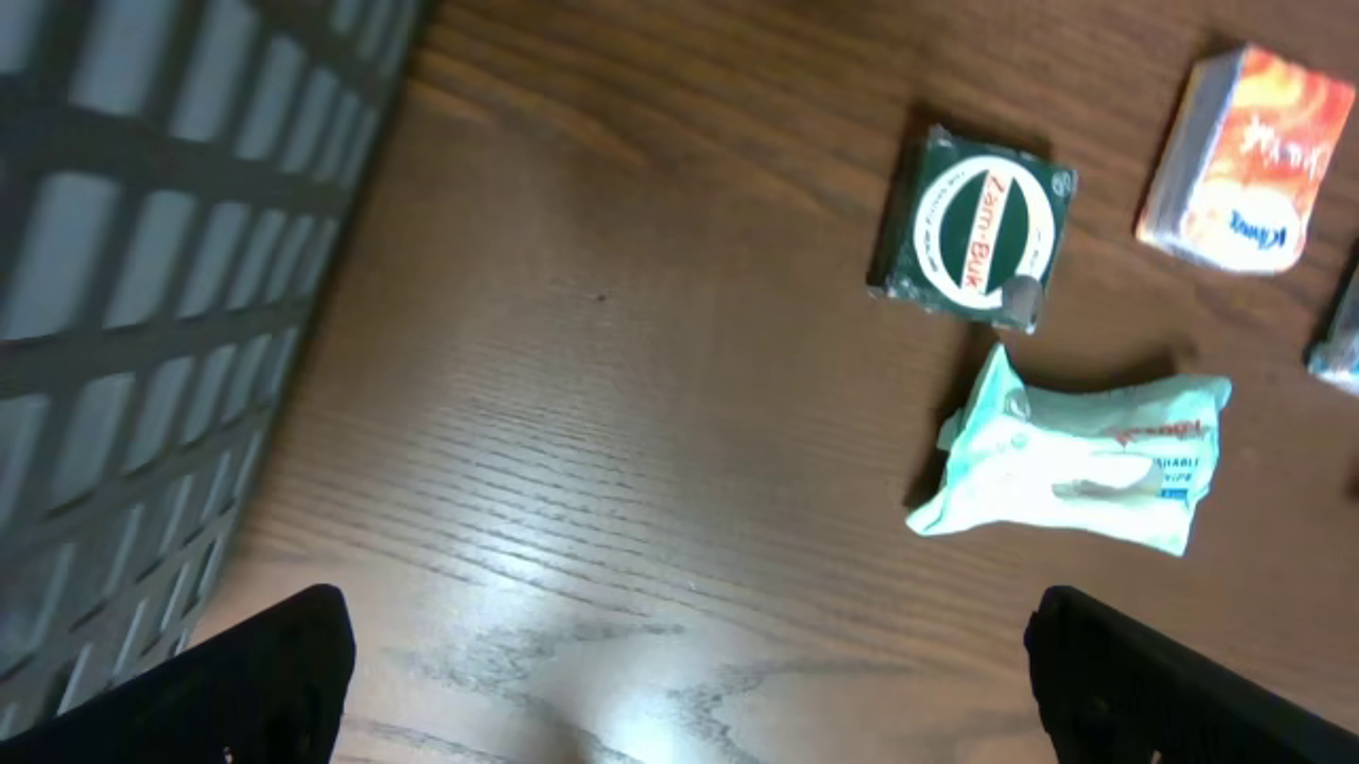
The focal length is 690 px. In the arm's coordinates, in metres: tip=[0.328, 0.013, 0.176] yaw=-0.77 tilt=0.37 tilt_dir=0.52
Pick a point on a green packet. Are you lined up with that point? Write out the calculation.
Green packet: at (973, 223)
Where the gripper would land: (631, 418)
Offset right in the image ≈ 0.125 m
Offset up in the image ≈ 0.078 m
Image right, in the arm's axes = (cos(yaw), sin(yaw)) = (cos(-0.77), sin(-0.77)) = (0.718, -0.696)
Image up, in the arm's axes = (-sin(yaw), cos(yaw)) = (0.696, 0.718)
Move = offset right × image right + offset up × image up = 0.125 × (0.718, -0.696) + 0.078 × (0.696, 0.718) = (0.144, -0.031) m
New position = tip + move = (0.328, 0.013) + (0.144, -0.031) = (0.472, -0.018) m
Length of the move = √(0.144² + (-0.031)²) = 0.147 m
Lined up (within 0.02 m)? 0.147 ≥ 0.02, so no
